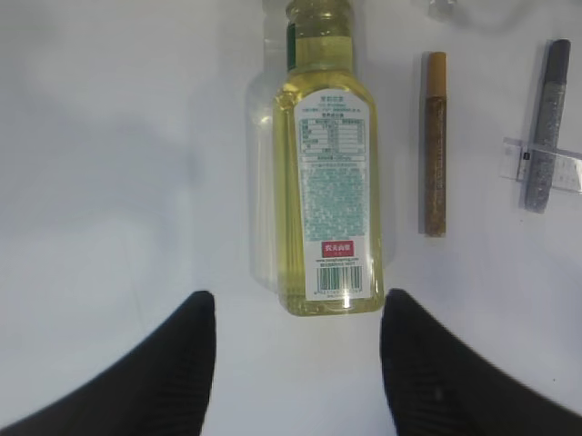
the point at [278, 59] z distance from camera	30.4 cm.
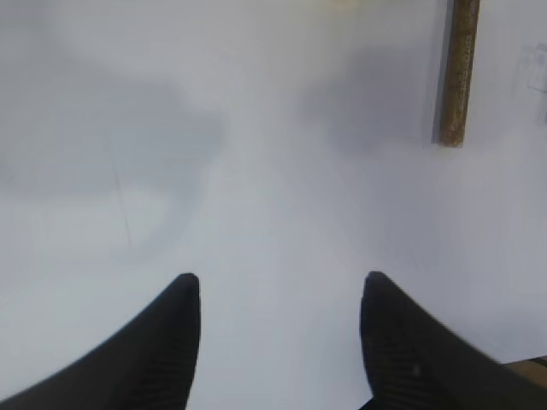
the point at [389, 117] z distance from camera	26.7 cm.
